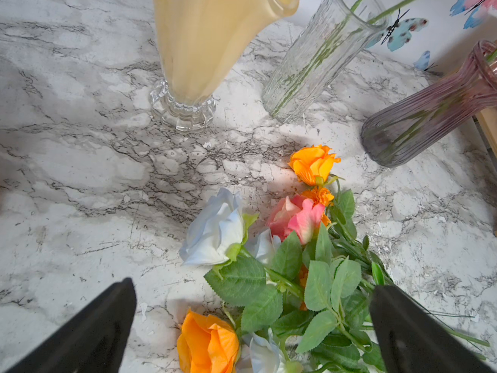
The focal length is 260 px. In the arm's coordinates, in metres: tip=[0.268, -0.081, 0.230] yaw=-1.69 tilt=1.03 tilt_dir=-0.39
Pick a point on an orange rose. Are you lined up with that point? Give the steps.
Orange rose: at (207, 340)
Going straight down, the gripper lands at: (170, 300)
Offset right in the picture ≈ 0.031 m
Offset up in the picture ≈ -0.031 m
Picture right, in the arm's axes = (cos(yaw), sin(yaw)) = (cos(-1.69), sin(-1.69)) = (-0.119, -0.993)
Picture up, in the arm's axes = (-sin(yaw), cos(yaw)) = (0.993, -0.119)
Move = offset right · picture right + offset up · picture up = 0.031 · (-0.119, -0.993) + (-0.031) · (0.993, -0.119) = (-0.034, -0.027) m
Target = tip + move = (0.268, -0.081) + (-0.034, -0.027) = (0.234, -0.108) m
Distance to move = √((-0.034)² + (-0.027)²) = 0.043 m
Lined up (within 0.02 m)? 0.043 ≥ 0.02, so no
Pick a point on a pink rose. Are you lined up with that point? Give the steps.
Pink rose: at (295, 215)
Going straight down, the gripper lands at: (170, 300)
Offset right in the picture ≈ 0.115 m
Offset up in the picture ≈ 0.077 m
Picture right, in the arm's axes = (cos(yaw), sin(yaw)) = (cos(-1.69), sin(-1.69)) = (-0.119, -0.993)
Picture up, in the arm's axes = (-sin(yaw), cos(yaw)) = (0.993, -0.119)
Move = offset right · picture right + offset up · picture up = 0.115 · (-0.119, -0.993) + 0.077 · (0.993, -0.119) = (0.063, -0.123) m
Target = tip + move = (0.268, -0.081) + (0.063, -0.123) = (0.331, -0.204) m
Distance to move = √(0.063² + (-0.123)²) = 0.138 m
Lined up (within 0.02 m)? 0.138 ≥ 0.02, so no
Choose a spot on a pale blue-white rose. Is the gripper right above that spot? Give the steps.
Pale blue-white rose: at (216, 228)
Going straight down, the gripper lands at: (170, 300)
Offset right in the picture ≈ 0.016 m
Offset up in the picture ≈ 0.049 m
Picture right, in the arm's axes = (cos(yaw), sin(yaw)) = (cos(-1.69), sin(-1.69)) = (-0.119, -0.993)
Picture up, in the arm's axes = (-sin(yaw), cos(yaw)) = (0.993, -0.119)
Move = offset right · picture right + offset up · picture up = 0.016 · (-0.119, -0.993) + 0.049 · (0.993, -0.119) = (0.047, -0.022) m
Target = tip + move = (0.268, -0.081) + (0.047, -0.022) = (0.315, -0.103) m
Distance to move = √(0.047² + (-0.022)²) = 0.052 m
Lined up (within 0.02 m)? 0.052 ≥ 0.02, so no
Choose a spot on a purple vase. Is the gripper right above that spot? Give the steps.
Purple vase: at (409, 125)
Going straight down, the gripper lands at: (170, 300)
Offset right in the picture ≈ 0.321 m
Offset up in the picture ≈ 0.227 m
Picture right, in the arm's axes = (cos(yaw), sin(yaw)) = (cos(-1.69), sin(-1.69)) = (-0.119, -0.993)
Picture up, in the arm's axes = (-sin(yaw), cos(yaw)) = (0.993, -0.119)
Move = offset right · picture right + offset up · picture up = 0.321 · (-0.119, -0.993) + 0.227 · (0.993, -0.119) = (0.187, -0.346) m
Target = tip + move = (0.268, -0.081) + (0.187, -0.346) = (0.455, -0.427) m
Distance to move = √(0.187² + (-0.346)²) = 0.393 m
Lined up (within 0.02 m)? 0.393 ≥ 0.02, so no
